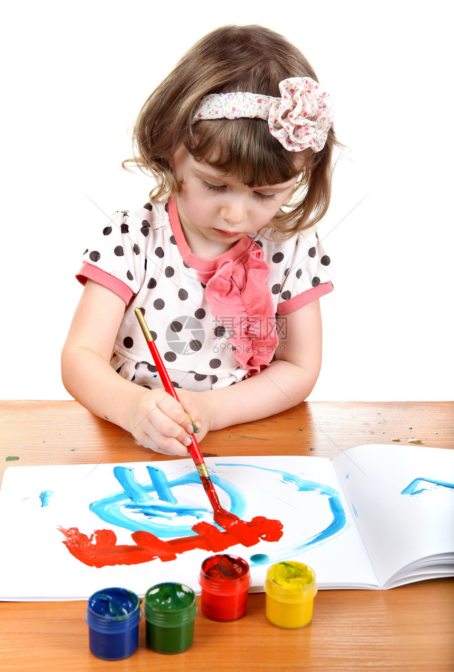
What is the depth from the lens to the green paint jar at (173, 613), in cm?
47.0
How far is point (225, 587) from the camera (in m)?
0.508
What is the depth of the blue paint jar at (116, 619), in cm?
46.1
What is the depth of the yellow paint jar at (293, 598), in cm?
50.3
